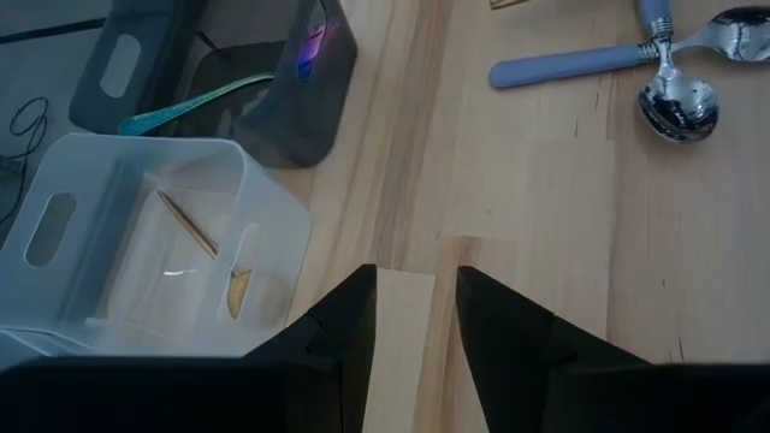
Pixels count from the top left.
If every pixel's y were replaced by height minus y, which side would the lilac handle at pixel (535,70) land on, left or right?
right
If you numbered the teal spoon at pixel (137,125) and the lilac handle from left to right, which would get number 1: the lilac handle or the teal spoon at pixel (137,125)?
the teal spoon
